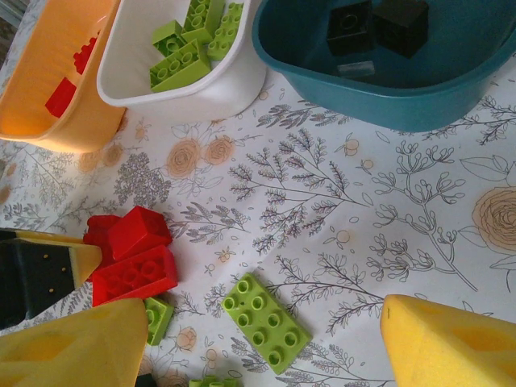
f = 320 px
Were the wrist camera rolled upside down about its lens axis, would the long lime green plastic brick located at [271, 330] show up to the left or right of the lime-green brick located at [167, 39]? left
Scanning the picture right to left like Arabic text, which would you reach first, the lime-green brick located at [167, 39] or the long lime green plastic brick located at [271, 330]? the long lime green plastic brick
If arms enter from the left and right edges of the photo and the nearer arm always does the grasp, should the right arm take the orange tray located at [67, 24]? no
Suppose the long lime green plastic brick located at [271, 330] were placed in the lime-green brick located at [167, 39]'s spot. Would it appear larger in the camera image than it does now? no
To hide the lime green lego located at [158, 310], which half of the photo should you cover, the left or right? left
